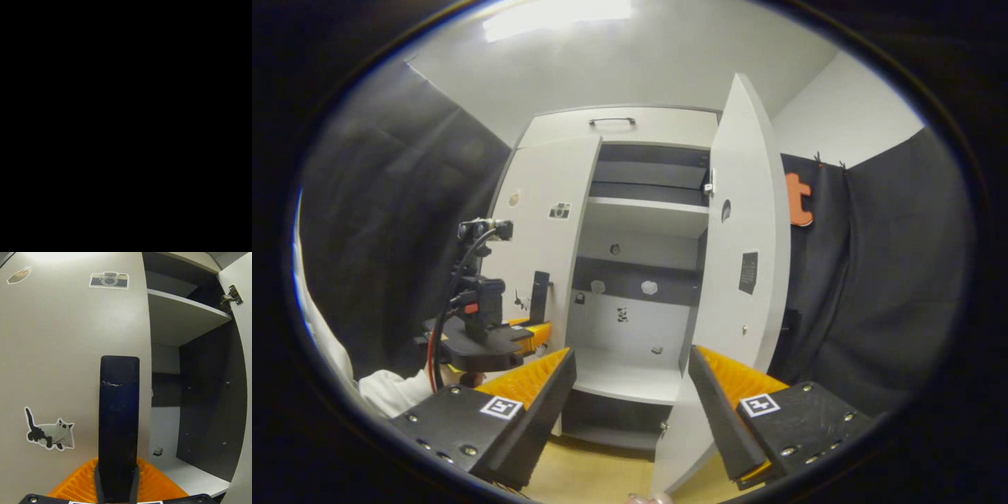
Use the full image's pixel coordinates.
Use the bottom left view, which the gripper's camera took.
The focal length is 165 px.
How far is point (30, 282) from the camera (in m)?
0.169
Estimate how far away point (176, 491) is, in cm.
7.9
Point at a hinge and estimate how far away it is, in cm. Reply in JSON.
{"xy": [230, 296], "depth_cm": 25.1}
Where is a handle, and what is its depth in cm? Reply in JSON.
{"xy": [118, 413], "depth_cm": 13.0}
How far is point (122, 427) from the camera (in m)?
0.129
